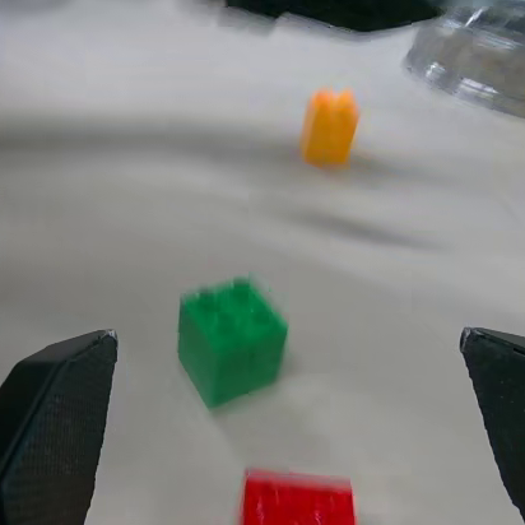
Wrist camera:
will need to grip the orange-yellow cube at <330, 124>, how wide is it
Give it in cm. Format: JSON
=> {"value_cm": 3.5}
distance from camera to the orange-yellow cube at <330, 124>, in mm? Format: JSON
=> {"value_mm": 327}
